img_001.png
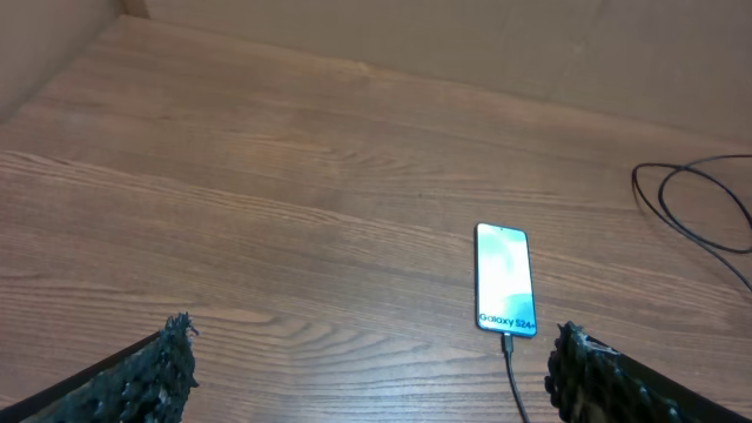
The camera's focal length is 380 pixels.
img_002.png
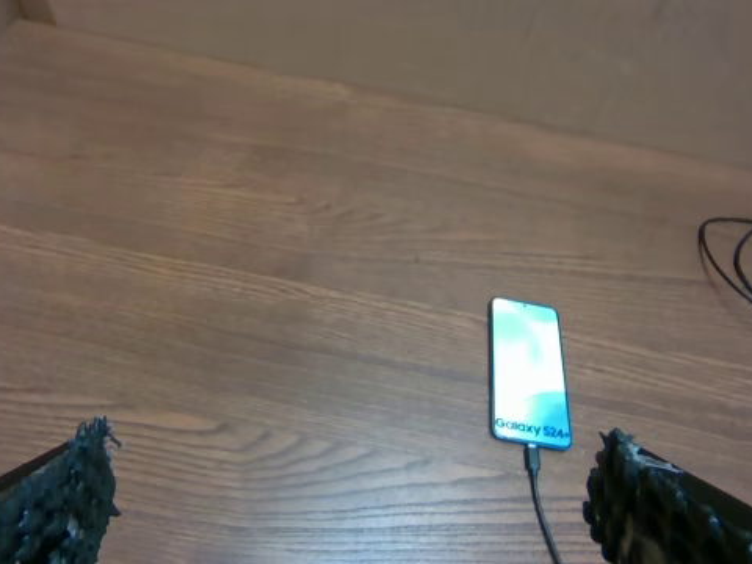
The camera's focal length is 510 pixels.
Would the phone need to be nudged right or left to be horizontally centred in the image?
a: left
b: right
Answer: a
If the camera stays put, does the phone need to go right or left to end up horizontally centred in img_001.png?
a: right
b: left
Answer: b
